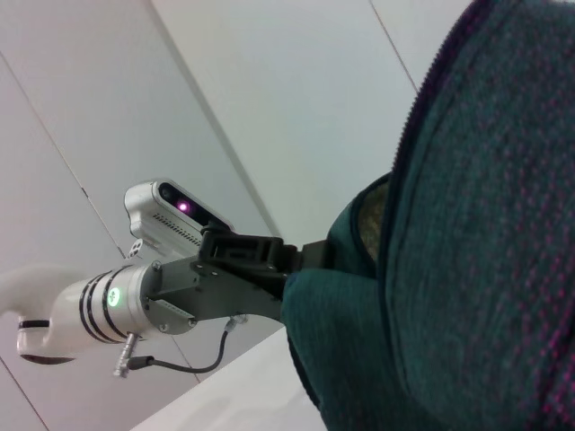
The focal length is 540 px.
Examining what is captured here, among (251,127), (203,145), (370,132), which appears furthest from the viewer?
(203,145)

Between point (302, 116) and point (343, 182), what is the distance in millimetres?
131

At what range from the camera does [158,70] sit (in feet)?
4.496

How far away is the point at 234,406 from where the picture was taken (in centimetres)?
61.9

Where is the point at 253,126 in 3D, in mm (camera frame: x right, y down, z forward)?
(-81, -187, 1105)

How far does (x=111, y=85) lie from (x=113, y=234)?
369 mm

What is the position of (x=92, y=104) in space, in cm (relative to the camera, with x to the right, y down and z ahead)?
(-49.2, -27.9, 134.6)

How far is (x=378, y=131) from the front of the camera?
2.462 ft

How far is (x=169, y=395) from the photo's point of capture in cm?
135.8

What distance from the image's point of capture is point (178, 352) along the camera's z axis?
1.357 m

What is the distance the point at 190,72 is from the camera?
1.315 metres

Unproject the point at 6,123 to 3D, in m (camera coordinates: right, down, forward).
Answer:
(-0.686, -0.227, 1.314)

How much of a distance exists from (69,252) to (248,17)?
0.763 metres

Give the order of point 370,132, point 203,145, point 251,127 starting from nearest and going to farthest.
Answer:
1. point 370,132
2. point 251,127
3. point 203,145

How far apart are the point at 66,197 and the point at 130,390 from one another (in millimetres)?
497

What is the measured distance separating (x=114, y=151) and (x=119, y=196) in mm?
112

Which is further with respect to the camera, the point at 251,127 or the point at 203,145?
the point at 203,145

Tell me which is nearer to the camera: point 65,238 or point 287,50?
point 287,50

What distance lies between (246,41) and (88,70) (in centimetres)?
59.4

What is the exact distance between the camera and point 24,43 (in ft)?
4.346

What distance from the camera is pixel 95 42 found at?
4.428ft

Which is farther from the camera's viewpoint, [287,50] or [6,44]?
[6,44]

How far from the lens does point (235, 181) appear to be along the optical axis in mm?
1389
